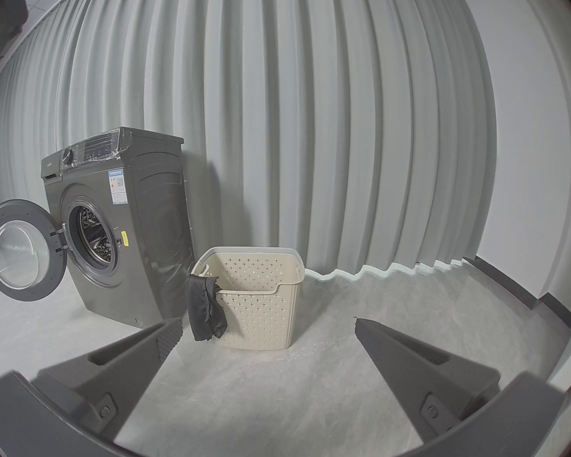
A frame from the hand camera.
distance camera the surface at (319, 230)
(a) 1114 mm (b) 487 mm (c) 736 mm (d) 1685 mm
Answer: a
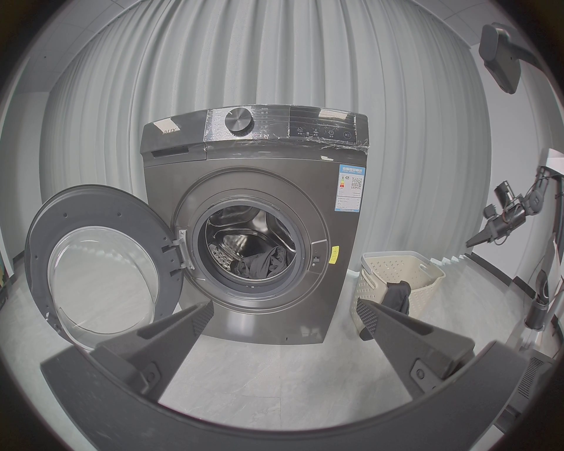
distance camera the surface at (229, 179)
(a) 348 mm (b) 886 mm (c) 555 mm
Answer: a
